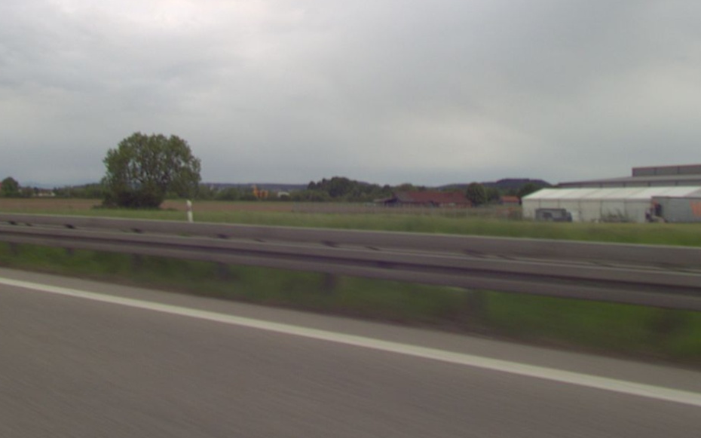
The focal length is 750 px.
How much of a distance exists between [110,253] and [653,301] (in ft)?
26.4

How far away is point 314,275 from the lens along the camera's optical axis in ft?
31.5

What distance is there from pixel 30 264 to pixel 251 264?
212 inches

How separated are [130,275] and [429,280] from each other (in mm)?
5413

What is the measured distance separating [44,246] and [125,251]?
7.65 feet

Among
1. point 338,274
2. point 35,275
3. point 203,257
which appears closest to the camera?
point 338,274

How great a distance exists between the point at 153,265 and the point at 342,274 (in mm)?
4189

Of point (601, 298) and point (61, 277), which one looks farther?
point (61, 277)

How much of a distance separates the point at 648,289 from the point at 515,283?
1231 millimetres

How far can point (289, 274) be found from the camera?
11.0 metres

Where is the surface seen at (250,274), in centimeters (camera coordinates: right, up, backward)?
(-141, -75, -1049)

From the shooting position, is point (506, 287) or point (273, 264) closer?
point (506, 287)

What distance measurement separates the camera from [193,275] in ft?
36.6

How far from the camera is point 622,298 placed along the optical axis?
6.94m

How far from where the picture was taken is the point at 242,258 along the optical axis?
985 centimetres

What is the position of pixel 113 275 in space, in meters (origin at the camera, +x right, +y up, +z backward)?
(-3.80, -0.87, -11.89)

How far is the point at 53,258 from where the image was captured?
13613 millimetres

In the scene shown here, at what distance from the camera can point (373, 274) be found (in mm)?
8565

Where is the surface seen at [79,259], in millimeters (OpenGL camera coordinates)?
(-4691, -680, -12785)

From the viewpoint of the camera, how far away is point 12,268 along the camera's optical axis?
42.8 ft

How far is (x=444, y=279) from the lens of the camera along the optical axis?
801 cm

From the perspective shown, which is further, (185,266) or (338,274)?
(185,266)

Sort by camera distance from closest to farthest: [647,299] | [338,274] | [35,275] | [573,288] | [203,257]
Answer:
1. [647,299]
2. [573,288]
3. [338,274]
4. [203,257]
5. [35,275]
